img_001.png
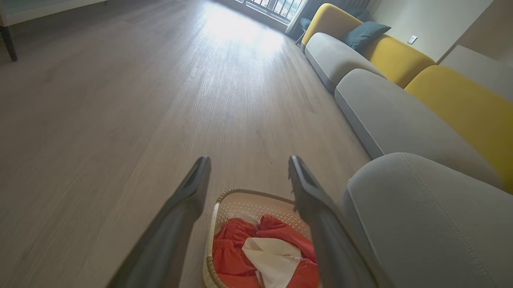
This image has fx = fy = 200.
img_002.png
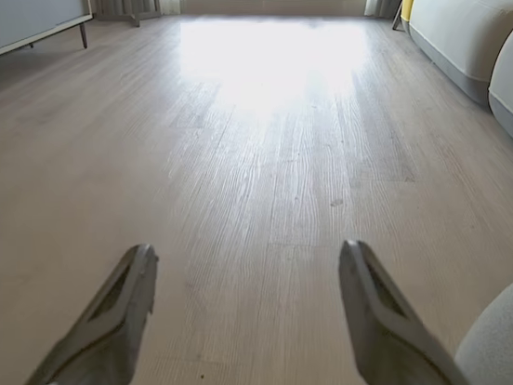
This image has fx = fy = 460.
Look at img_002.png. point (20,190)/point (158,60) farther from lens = point (158,60)
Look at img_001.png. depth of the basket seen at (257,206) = 56 cm
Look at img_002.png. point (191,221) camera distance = 99 cm
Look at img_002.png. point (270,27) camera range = 291 cm
